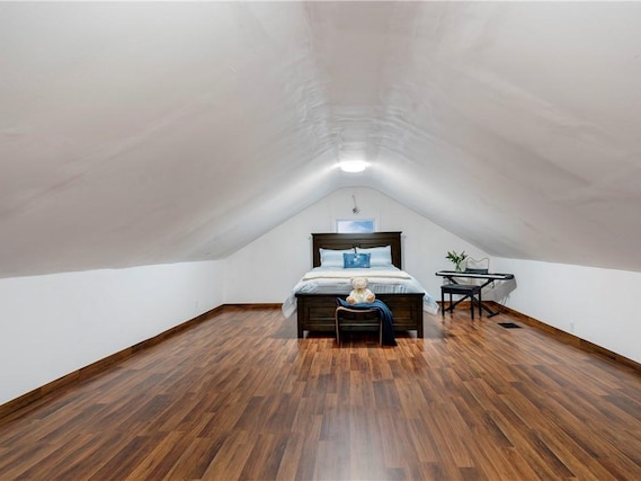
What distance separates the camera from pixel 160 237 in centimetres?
371

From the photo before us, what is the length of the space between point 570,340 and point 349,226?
4.02 m

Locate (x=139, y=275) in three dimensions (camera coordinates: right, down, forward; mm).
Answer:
(-1974, 382, 4302)

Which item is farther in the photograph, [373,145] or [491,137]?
[373,145]

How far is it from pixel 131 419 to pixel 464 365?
2.74 m

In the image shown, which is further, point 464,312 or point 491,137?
point 464,312

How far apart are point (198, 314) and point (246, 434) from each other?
403 centimetres

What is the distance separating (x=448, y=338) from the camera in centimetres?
458

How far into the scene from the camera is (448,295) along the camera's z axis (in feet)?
23.1

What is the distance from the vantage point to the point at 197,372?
3.56 meters

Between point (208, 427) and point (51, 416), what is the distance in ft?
3.70

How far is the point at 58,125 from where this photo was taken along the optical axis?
1.58m

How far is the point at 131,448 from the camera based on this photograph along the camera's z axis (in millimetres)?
2207

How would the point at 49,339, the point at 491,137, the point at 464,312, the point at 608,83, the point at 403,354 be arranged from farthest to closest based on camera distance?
the point at 464,312 → the point at 403,354 → the point at 49,339 → the point at 491,137 → the point at 608,83

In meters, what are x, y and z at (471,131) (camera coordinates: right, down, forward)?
(1.01, -0.73, 2.53)

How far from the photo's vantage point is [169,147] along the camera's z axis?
7.51 ft

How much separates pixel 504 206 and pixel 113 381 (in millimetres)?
3855

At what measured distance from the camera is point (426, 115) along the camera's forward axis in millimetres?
2706

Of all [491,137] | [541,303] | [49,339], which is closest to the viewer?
[491,137]

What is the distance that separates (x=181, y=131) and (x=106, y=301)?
2330 millimetres

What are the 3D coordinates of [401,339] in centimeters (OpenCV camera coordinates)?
(98, 120, 462)

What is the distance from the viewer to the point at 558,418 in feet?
7.86
